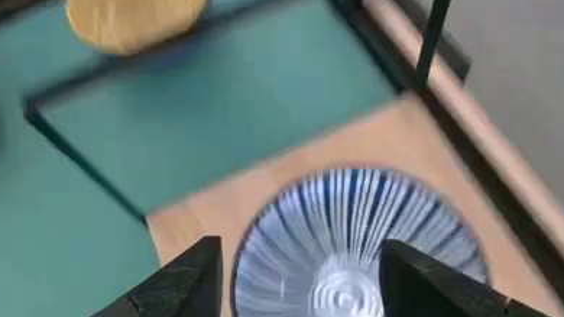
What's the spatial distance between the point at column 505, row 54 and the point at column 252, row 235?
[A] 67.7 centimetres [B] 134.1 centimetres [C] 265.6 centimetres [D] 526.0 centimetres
[B] 134.1 centimetres
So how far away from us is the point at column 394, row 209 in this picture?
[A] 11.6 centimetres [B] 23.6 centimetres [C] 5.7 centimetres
[B] 23.6 centimetres
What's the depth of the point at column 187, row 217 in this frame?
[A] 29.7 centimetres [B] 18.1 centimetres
[A] 29.7 centimetres
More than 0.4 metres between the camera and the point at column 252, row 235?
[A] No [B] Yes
[A] No
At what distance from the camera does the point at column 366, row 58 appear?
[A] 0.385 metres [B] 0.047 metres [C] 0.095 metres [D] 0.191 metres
[A] 0.385 metres
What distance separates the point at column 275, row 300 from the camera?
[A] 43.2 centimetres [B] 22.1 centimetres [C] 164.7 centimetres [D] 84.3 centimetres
[B] 22.1 centimetres
